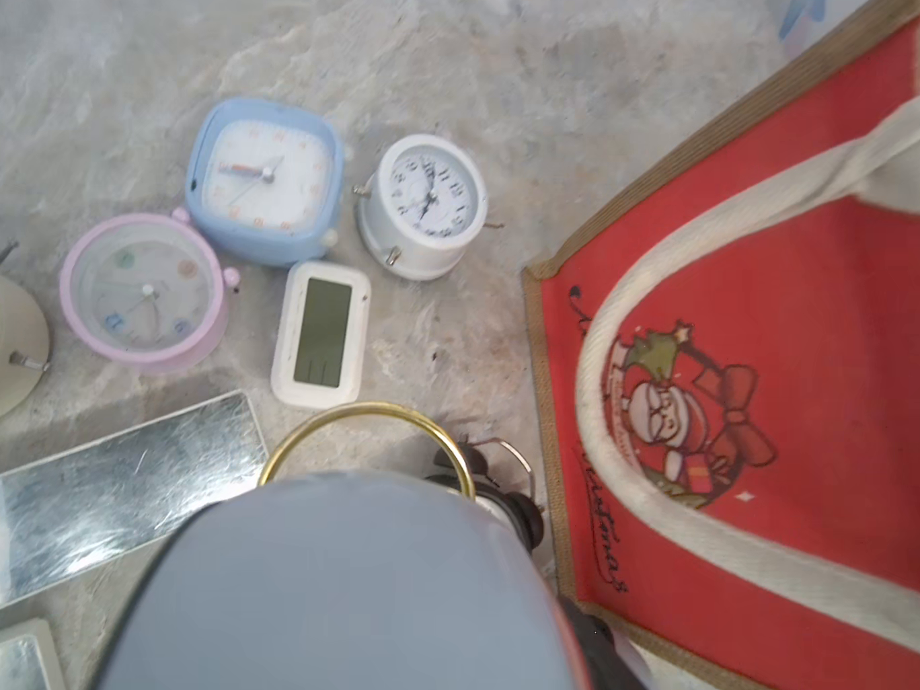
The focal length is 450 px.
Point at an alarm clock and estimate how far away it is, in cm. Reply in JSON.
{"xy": [263, 186], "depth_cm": 28.7}
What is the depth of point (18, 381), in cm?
24.0
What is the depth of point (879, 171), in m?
0.15
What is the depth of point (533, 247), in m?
0.38
